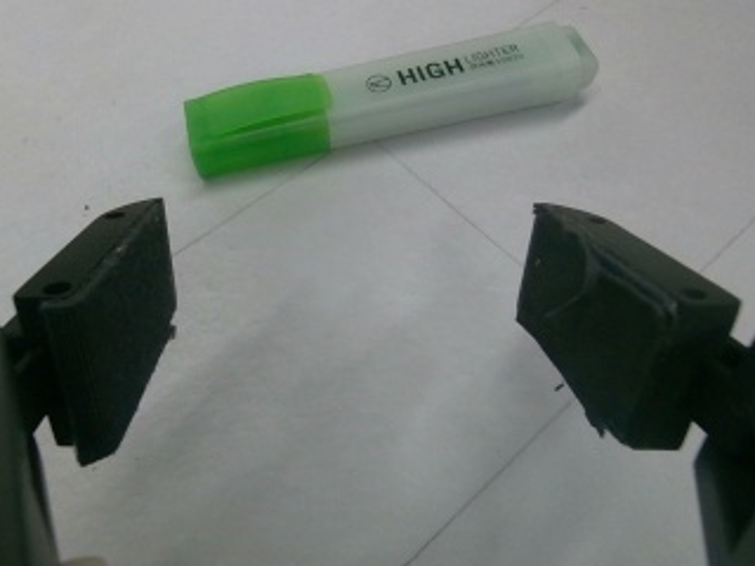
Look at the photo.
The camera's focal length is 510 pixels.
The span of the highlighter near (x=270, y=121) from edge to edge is 2.2 cm.
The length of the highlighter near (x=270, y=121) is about 11.8 cm.
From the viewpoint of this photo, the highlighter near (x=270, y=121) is 14.1 cm away.
